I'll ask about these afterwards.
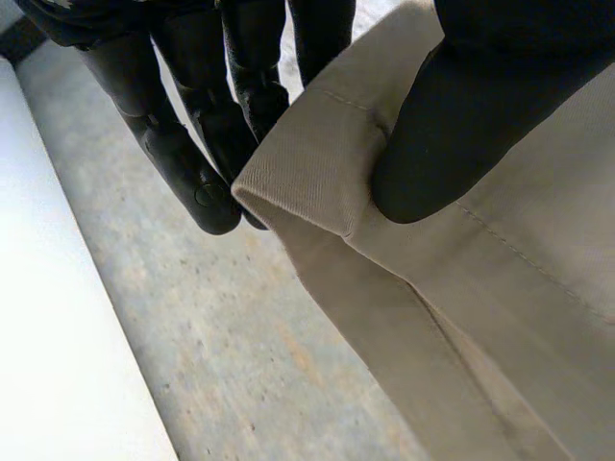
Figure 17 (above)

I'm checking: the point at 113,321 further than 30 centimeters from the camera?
yes
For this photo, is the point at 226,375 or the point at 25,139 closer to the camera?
the point at 226,375
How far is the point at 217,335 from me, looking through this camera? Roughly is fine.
about 57 centimeters
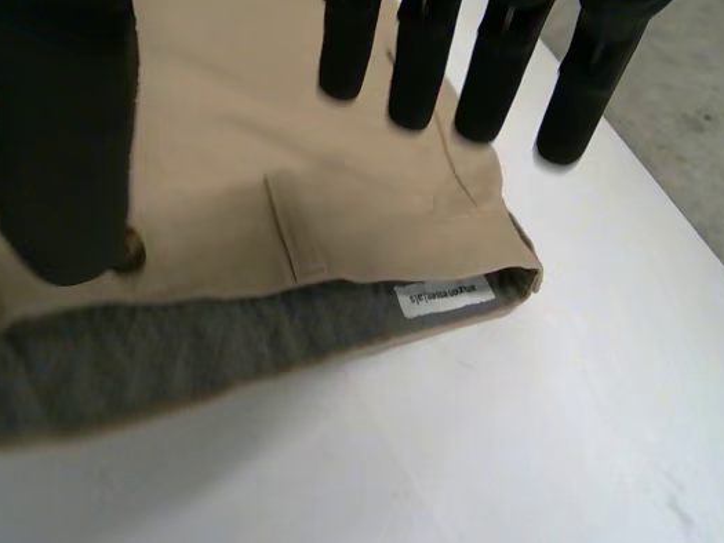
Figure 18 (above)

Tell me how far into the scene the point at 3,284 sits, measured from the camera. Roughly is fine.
about 17 centimeters
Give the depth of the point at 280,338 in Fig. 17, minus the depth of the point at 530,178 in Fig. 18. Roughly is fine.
11 centimeters
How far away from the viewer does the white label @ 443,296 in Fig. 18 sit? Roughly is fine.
about 28 centimeters
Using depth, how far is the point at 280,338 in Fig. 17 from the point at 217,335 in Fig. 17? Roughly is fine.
about 10 centimeters
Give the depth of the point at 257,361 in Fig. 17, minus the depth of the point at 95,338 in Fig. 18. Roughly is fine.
36 centimeters
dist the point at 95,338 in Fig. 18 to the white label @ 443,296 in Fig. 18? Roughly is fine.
about 17 centimeters
